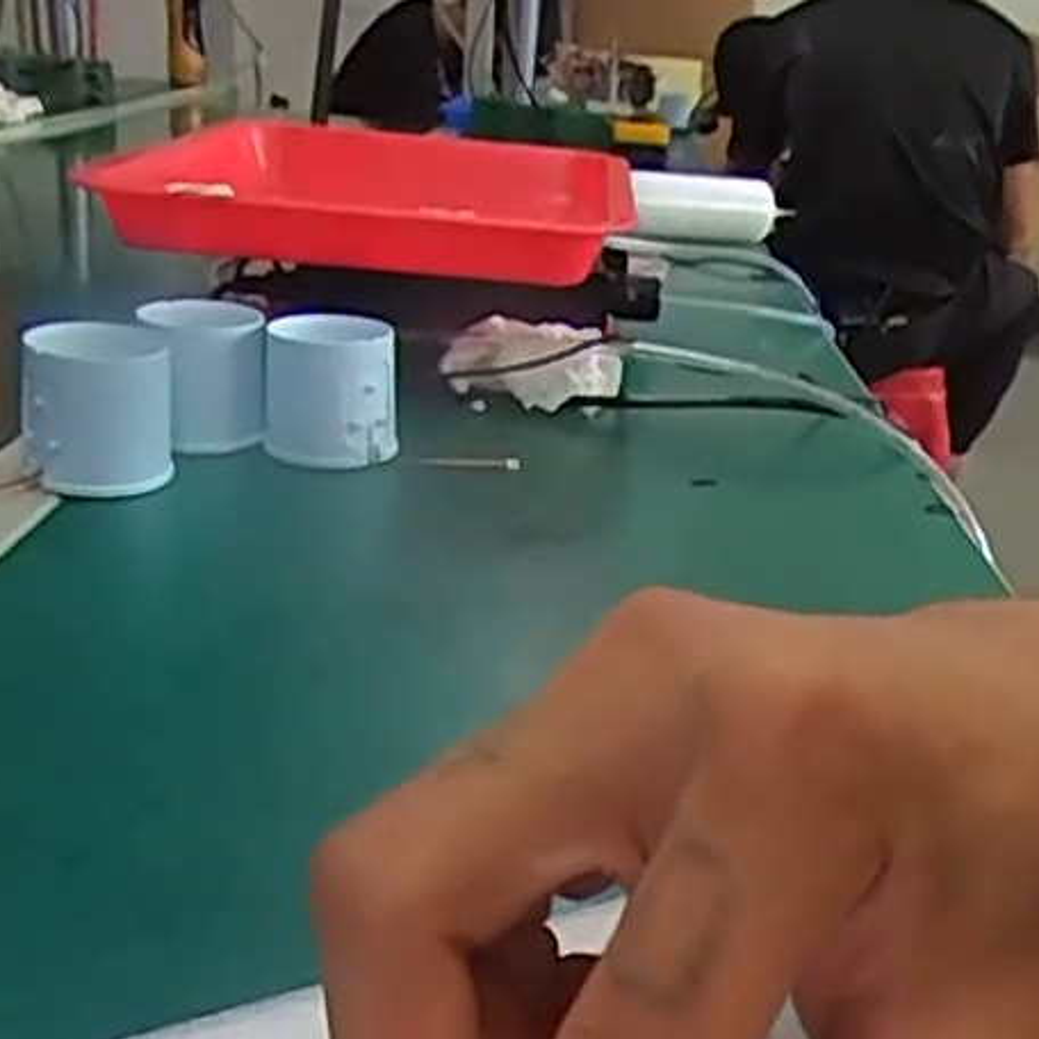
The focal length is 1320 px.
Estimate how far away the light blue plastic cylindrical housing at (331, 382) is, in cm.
54.5
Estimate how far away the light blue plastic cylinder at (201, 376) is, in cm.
54.3
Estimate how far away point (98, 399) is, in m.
0.468
